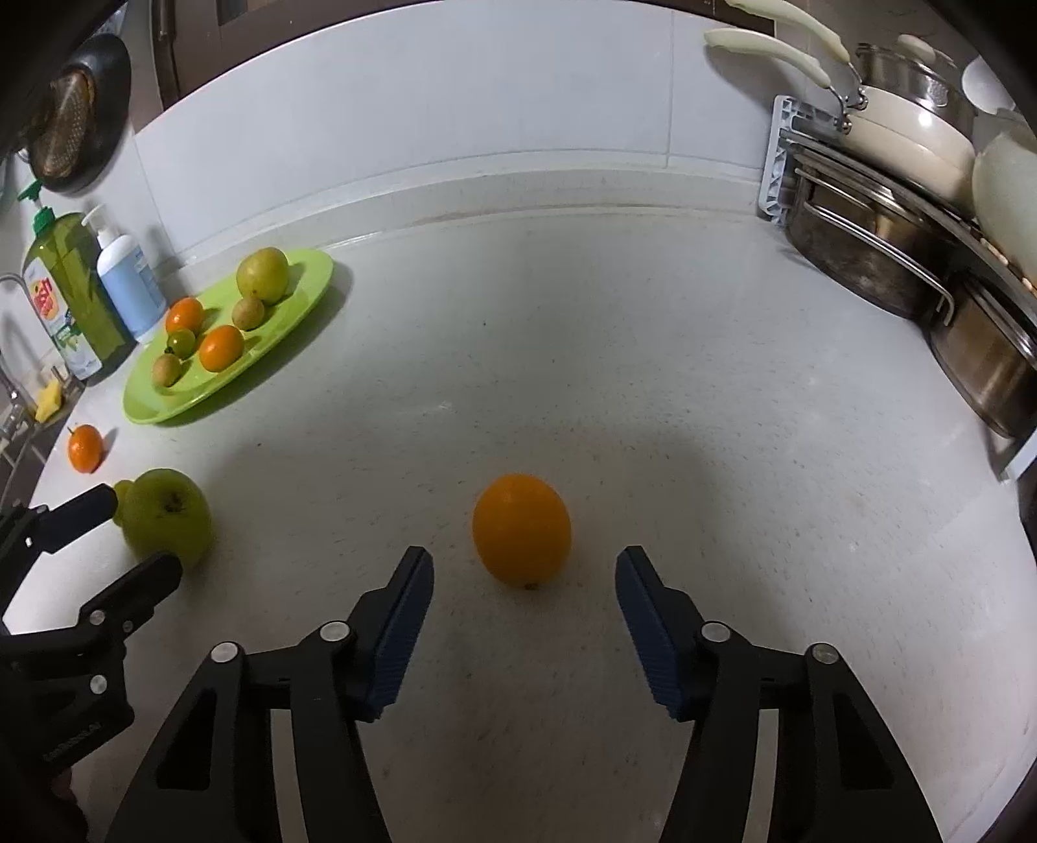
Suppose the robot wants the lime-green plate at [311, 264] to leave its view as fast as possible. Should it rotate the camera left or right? right
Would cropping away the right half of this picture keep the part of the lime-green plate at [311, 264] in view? yes
